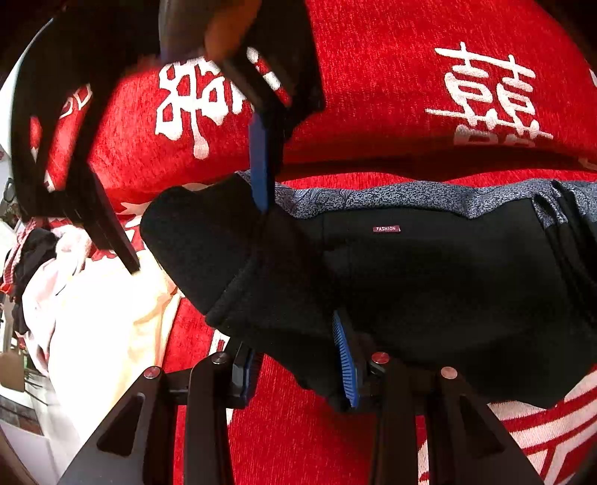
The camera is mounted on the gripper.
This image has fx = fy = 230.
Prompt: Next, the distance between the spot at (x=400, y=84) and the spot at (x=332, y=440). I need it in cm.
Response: Looks like 36.7 centimeters.

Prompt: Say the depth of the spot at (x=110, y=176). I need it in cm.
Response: Roughly 31.7 centimeters from the viewpoint.

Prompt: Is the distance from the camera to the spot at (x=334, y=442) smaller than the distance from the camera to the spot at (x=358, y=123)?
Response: Yes

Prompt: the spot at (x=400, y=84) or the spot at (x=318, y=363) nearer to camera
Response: Going with the spot at (x=318, y=363).

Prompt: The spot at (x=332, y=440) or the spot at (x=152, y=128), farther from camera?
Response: Farther: the spot at (x=152, y=128)

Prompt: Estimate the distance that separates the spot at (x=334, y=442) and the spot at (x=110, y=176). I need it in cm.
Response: Looks like 53.4 centimeters.

